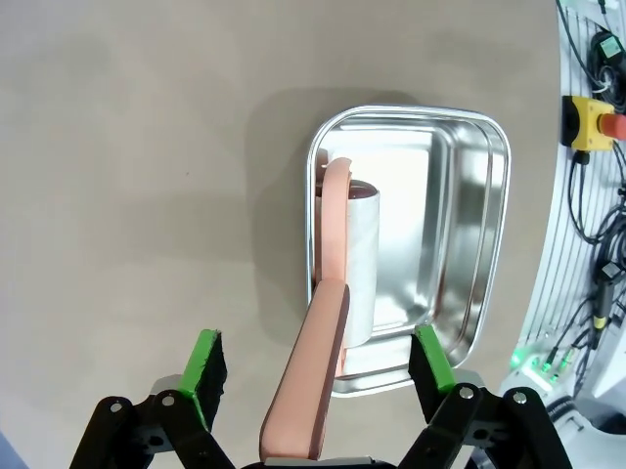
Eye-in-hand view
please estimate depth for the pan at (x=469, y=245)
Use centimeters. Answer: 23.4 cm
Camera-to-pixel (x=494, y=118) range? Use centimeters. Answer: 23.9 cm
What's the depth of pixel (x=501, y=155) in this frame? Use centimeters. Answer: 19.0 cm
From the pan at (x=469, y=245), how far is pixel (x=494, y=118)? Use centimeters. Answer: 10.3 cm
Would pixel (x=163, y=210) be more than 40 cm from the camera in this shot? Answer: no
Checking: how far is pixel (x=593, y=274) from my camera right now? Use centimeters. Answer: 56.0 cm
